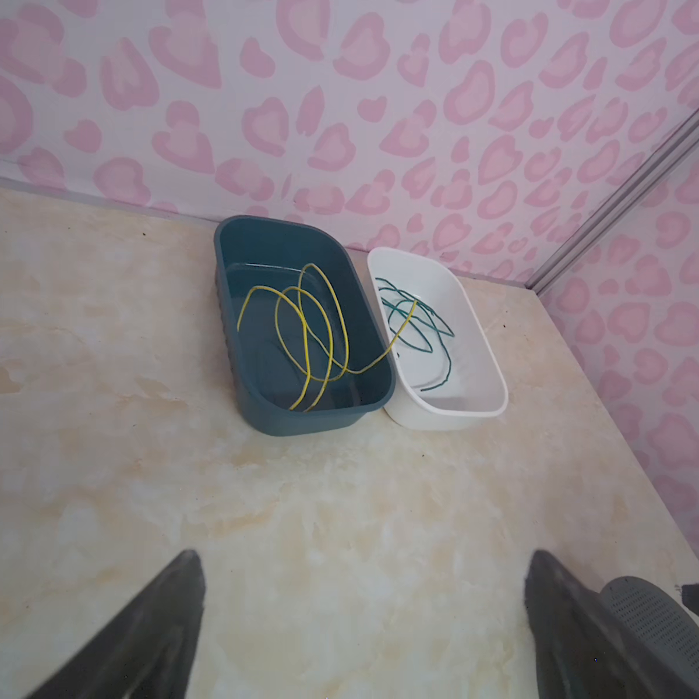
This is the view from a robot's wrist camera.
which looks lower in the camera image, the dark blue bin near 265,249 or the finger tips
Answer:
the finger tips
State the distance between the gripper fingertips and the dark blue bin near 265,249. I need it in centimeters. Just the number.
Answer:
43.9
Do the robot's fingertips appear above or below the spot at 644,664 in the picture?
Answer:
above
